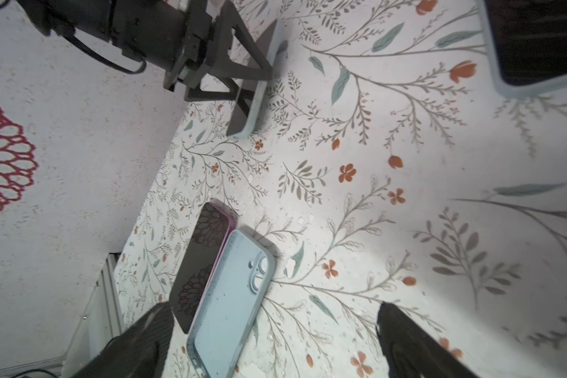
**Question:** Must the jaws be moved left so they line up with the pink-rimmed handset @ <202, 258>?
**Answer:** yep

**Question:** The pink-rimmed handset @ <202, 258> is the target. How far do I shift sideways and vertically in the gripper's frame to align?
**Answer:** left: 9.4 cm, then down: 11.3 cm

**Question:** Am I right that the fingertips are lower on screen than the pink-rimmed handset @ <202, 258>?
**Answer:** yep

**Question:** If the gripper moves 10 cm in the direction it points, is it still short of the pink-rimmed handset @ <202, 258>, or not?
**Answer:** yep

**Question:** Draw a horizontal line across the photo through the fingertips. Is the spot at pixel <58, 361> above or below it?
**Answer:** below

